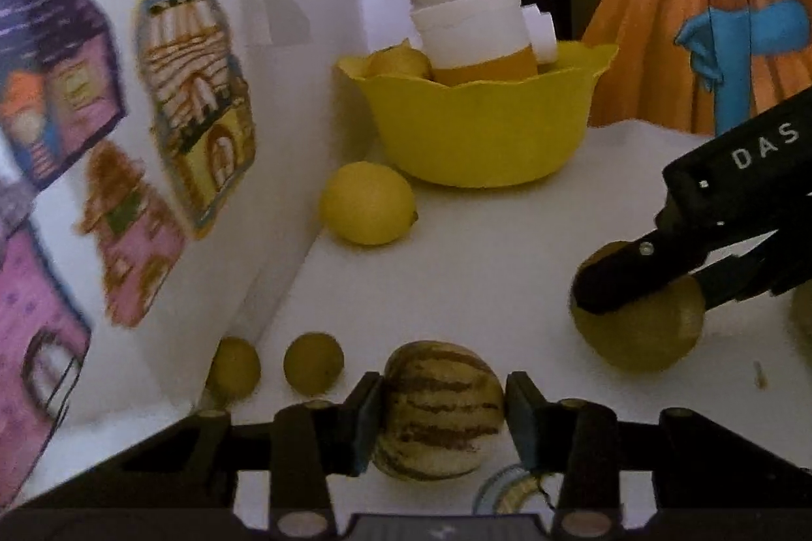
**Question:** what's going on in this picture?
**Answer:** a robot gripper is at a round striped fruit on a white surface, with other round fruits, a second gripper arm, a yellow bowl and colorful drawings of houses around it.

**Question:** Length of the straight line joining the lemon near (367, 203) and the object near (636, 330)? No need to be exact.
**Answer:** ~19 cm

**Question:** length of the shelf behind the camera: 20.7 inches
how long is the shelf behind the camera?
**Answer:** 20.7 inches

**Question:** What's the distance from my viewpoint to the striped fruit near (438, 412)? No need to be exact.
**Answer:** That's 14 cm.

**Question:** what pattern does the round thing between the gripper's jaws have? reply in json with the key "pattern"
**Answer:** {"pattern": "stripes"}

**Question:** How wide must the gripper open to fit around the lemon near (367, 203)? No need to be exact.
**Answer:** About 6 cm.

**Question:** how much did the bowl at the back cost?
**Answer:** there's no way to tell its price from the photo.

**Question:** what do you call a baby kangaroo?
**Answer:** a baby kangaroo is called a joey.

